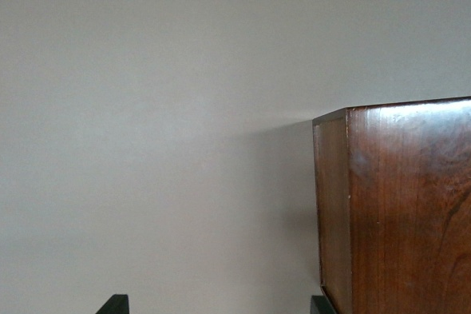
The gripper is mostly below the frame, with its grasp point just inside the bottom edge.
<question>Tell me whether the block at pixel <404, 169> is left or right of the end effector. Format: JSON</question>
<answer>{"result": "right"}</answer>
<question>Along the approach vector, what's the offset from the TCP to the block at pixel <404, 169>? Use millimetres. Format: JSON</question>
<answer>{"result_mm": 238}</answer>
